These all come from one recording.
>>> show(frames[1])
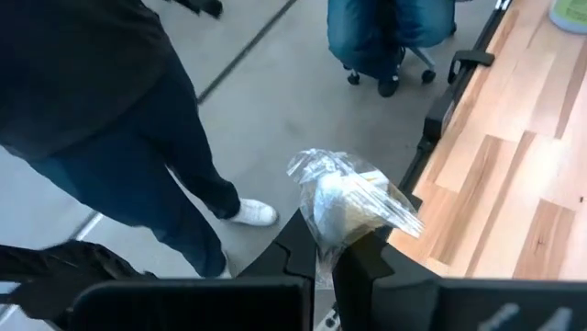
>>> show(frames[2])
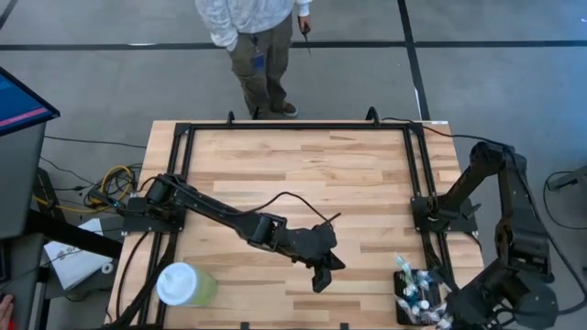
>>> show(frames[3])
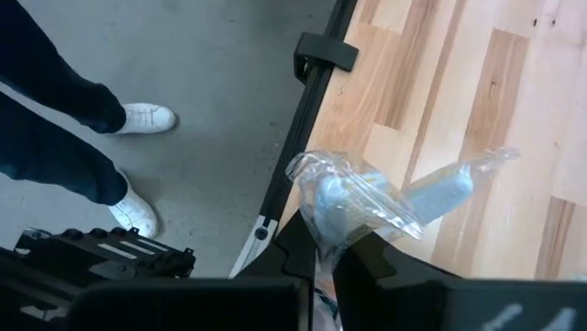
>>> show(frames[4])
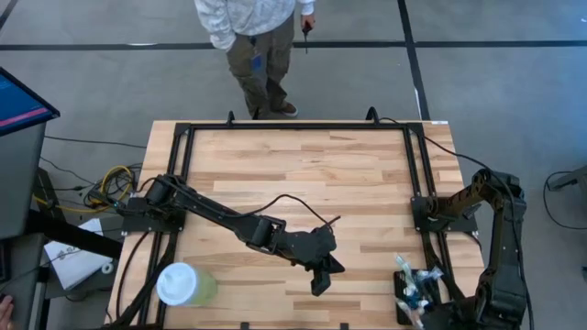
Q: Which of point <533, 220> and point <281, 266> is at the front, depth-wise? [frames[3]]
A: Point <281, 266>
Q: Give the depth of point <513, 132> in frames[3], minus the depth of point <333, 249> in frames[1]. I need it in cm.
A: 20.4 cm
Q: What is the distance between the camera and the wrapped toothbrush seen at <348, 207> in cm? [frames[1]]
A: Around 8.5 cm
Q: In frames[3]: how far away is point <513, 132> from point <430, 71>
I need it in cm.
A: Around 10.0 cm
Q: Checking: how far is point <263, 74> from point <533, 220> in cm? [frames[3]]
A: Around 110.8 cm
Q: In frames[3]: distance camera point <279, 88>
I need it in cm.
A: Around 122.0 cm
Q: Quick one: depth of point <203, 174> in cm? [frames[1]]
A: Around 106.8 cm
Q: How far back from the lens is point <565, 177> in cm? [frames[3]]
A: Around 27.9 cm
